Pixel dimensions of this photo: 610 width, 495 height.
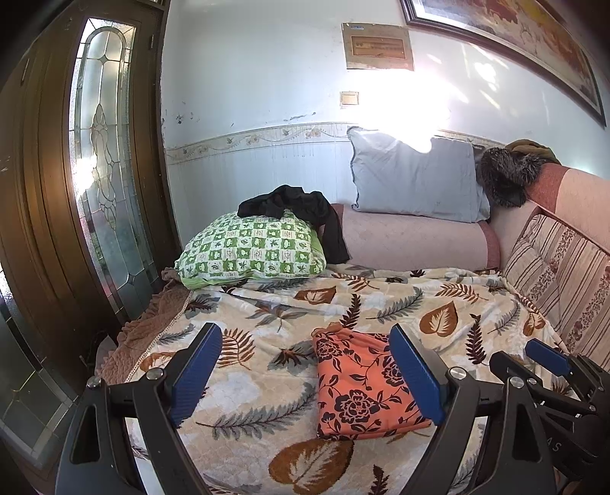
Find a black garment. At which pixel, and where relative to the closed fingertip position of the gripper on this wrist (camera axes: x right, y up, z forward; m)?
(305, 213), offset (0.006, 0.217, 0.742)

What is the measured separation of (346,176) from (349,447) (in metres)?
1.020

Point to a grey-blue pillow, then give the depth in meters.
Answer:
(415, 182), 0.842 meters

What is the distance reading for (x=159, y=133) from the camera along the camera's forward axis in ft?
3.097

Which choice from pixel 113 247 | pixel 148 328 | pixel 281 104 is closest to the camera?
pixel 148 328

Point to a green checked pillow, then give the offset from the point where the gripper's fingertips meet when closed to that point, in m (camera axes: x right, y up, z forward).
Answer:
[252,248], offset (-0.166, 0.078, 0.610)

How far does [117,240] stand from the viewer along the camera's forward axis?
0.812 meters

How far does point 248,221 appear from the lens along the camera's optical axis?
0.813 meters

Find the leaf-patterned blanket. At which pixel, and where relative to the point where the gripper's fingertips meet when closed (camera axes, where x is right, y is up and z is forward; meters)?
(266,323), offset (-0.104, -0.137, 0.495)

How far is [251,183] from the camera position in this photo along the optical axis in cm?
111.3

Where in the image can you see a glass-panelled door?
(103, 190)

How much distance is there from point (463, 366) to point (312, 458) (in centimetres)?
40.8

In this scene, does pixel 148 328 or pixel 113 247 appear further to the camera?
pixel 113 247

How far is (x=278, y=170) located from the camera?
1063mm

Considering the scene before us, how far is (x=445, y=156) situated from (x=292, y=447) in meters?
1.101

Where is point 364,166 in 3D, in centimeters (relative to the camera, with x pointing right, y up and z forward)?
(24.9, 38.9, 87.8)

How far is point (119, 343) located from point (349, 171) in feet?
3.666

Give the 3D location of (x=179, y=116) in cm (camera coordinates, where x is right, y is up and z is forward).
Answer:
(-70.4, 82.4, 99.7)

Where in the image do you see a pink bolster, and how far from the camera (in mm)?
(411,244), 811 mm

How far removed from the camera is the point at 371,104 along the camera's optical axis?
0.847 m

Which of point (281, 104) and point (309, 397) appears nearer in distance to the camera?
point (309, 397)

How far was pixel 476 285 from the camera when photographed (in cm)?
70.3

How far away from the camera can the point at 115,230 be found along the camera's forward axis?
79.7 cm
